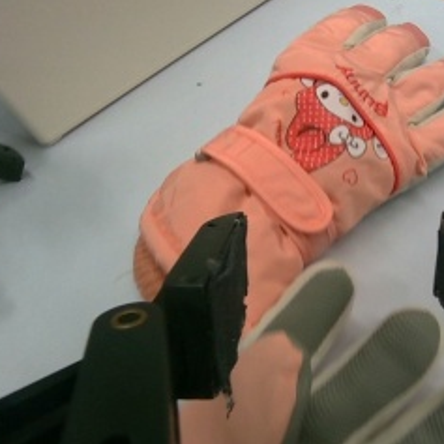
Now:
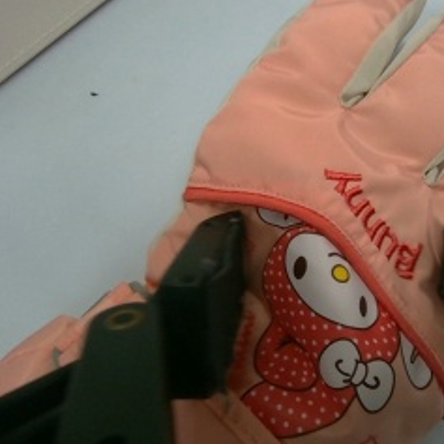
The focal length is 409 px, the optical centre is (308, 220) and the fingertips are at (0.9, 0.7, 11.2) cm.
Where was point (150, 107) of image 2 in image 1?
[232, 89]
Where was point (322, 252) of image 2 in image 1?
[335, 92]
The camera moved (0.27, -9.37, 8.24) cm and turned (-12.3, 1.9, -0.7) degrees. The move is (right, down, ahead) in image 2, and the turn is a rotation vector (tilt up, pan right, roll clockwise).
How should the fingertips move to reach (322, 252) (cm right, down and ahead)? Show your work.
Match in image 1: (335, 92)
Lens distortion: small
With the camera's turn undone = (335, 92) rotated by (12.3, -1.9, 0.7) degrees = (326, -12)
Parallax in y = -12 − 252 = -264 px
Pixels from centre = -12 − 220 = -232 px
Depth = (focal length × move down − pixels from centre × move ahead) ÷ parallax = (409 × (-9.37) − (-232) × 8.24) ÷ (-264) = (-3832.33 − (-1911.68)) ÷ (-264) = -1920.65 ÷ (-264) = 7.3 cm
Right of the camera = (x − centre x) × depth ÷ focal length = (322 − 308) × 7.3 ÷ 409 = 0.2 cm
Down from the camera = (y − centre y) × depth ÷ focal length = (252 − 220) × 7.3 ÷ 409 = 0.6 cm
Offset = (right, down, depth) − fingertips = (0.2, 0.6, 7.3) − (0.9, 0.7, 11.2) = (-0.7, -0.1, -3.9) cm
Between the fingers? maybe
